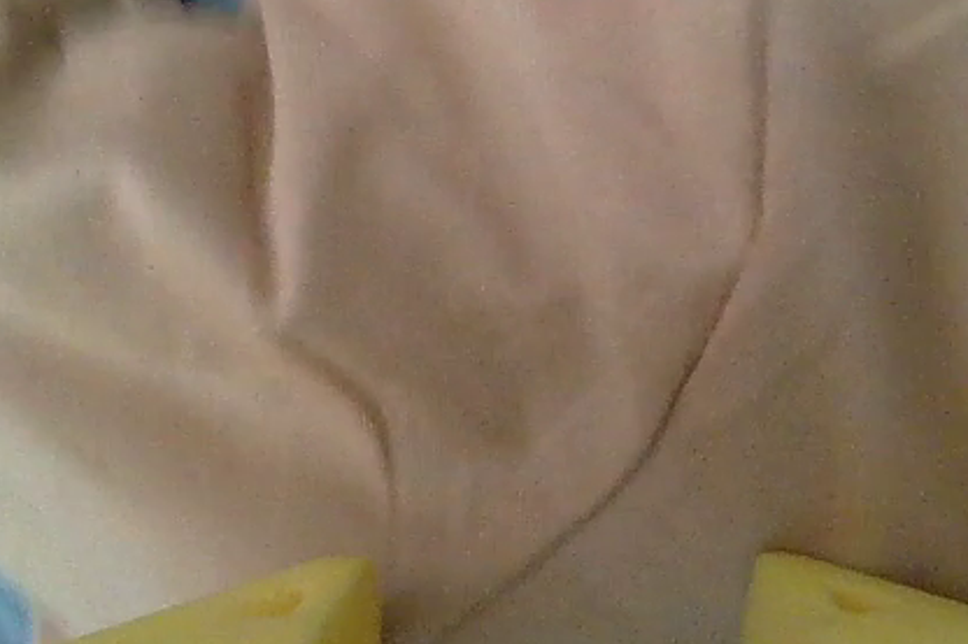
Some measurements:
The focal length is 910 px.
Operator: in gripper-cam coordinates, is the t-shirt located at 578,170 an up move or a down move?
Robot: up
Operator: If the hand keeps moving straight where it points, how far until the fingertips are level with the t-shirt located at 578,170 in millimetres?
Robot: 17
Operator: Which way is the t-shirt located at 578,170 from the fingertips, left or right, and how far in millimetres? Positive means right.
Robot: 1
